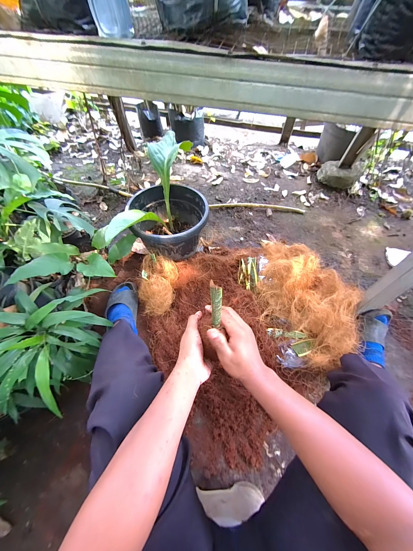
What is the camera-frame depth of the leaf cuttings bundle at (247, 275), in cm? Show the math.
Opposite edges: (248, 256), (248, 290)
Actual size across the line of sight ≈ 14.8 cm
Size in pixels = 290 − 256 = 34 px
Focal length ≈ 210 px
Depth = focal length × actual size / size in pixels = 210 × 14.8 / 34 = 91.4 cm
